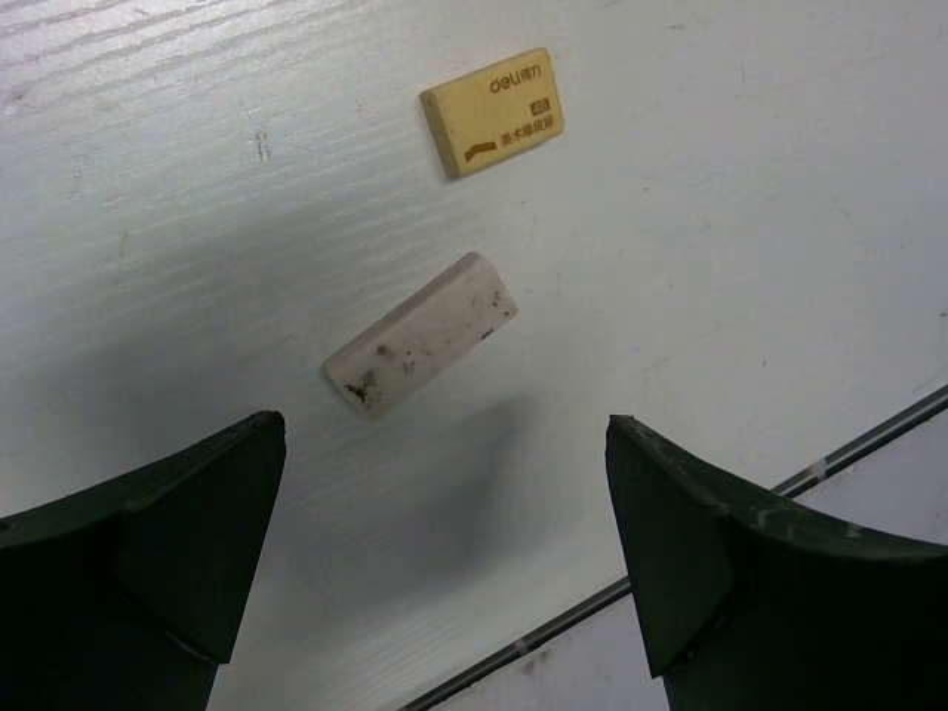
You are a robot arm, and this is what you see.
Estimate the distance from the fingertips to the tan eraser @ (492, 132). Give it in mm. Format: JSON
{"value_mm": 76}

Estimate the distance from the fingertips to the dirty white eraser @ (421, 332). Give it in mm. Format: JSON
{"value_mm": 28}

